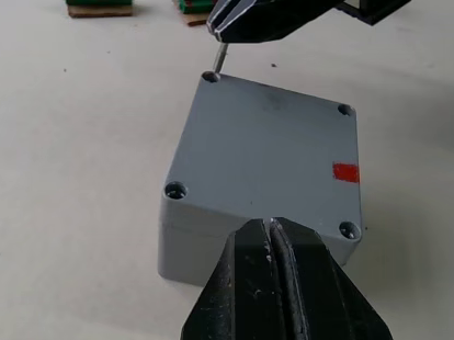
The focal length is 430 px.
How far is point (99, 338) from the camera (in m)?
0.166
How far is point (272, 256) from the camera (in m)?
0.076
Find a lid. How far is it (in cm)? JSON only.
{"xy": [267, 154], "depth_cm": 16.7}
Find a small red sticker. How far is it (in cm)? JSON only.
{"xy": [344, 172], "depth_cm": 16.9}
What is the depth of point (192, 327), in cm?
6.6
